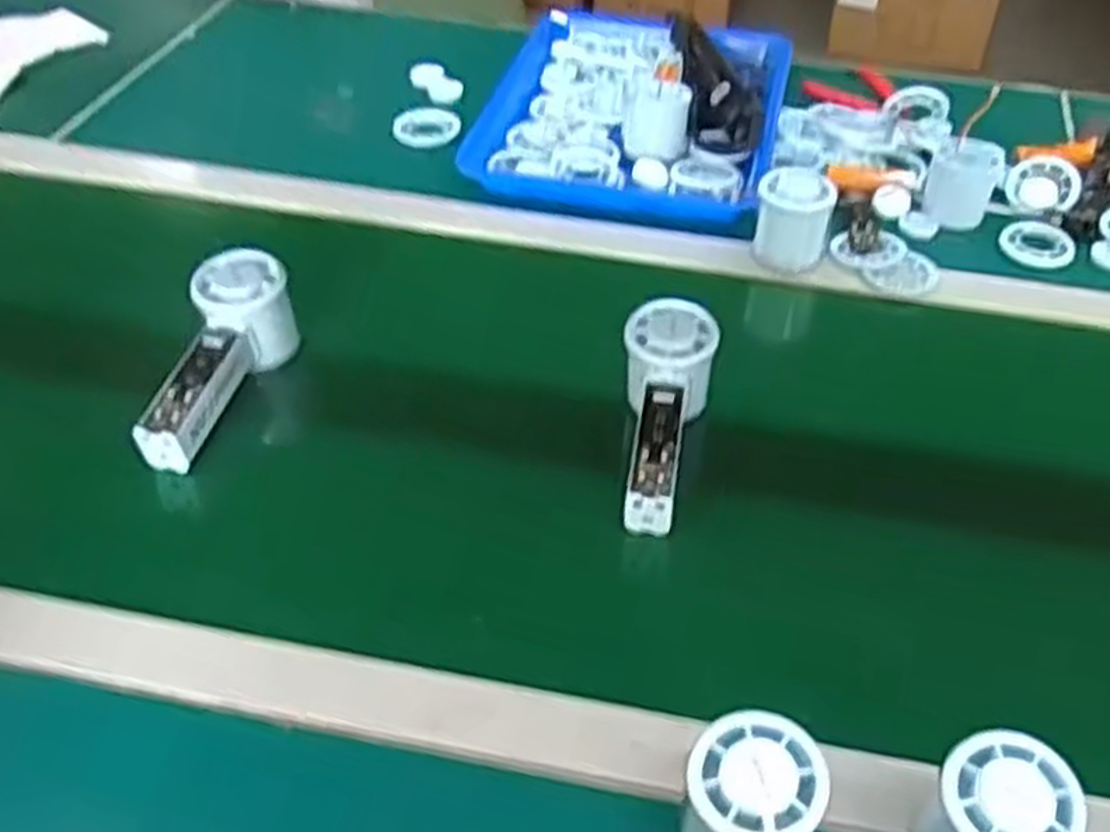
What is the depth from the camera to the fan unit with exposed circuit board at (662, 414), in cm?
63.5
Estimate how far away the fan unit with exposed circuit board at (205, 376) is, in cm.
66.0
